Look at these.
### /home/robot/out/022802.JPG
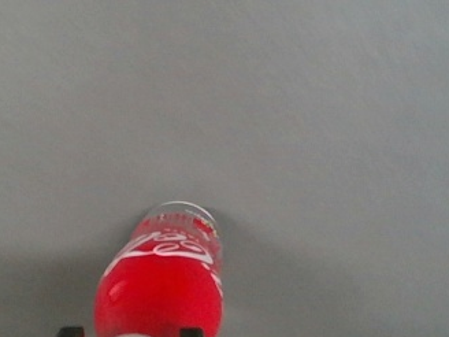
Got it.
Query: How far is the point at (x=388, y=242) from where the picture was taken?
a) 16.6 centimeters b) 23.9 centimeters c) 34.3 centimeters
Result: c
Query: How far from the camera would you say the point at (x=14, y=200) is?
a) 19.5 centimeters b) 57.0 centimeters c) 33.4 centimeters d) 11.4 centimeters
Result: c
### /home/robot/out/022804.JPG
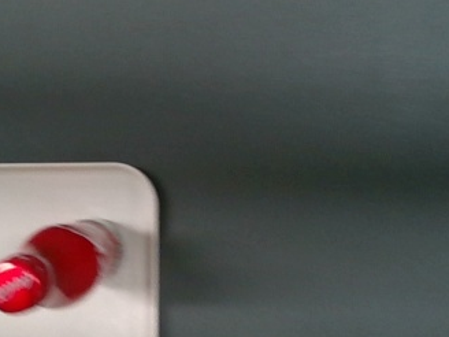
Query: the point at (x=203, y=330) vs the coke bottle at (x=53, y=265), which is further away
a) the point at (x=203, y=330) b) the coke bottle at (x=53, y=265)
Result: a
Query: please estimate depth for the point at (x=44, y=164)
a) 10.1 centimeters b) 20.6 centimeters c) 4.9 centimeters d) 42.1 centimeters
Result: d
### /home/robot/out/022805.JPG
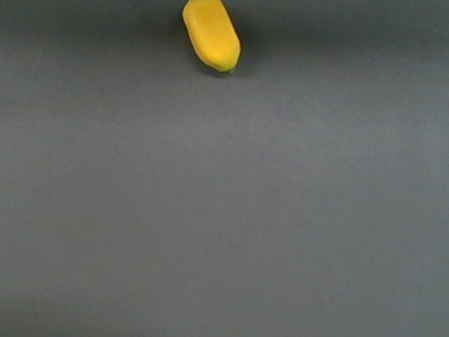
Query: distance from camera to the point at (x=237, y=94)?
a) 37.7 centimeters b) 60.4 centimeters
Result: b
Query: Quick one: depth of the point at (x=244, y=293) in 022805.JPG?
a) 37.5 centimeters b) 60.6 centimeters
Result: b
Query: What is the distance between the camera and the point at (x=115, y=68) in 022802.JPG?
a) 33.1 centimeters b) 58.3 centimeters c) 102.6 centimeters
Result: a
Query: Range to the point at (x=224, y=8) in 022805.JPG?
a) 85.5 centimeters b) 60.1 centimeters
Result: b
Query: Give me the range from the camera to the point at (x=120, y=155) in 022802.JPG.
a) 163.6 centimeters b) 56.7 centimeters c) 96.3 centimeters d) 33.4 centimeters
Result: d
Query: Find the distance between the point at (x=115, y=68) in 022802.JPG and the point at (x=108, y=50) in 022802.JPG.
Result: 1.2 centimeters
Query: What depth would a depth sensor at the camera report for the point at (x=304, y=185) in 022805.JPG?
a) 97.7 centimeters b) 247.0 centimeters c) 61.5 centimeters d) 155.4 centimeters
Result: c
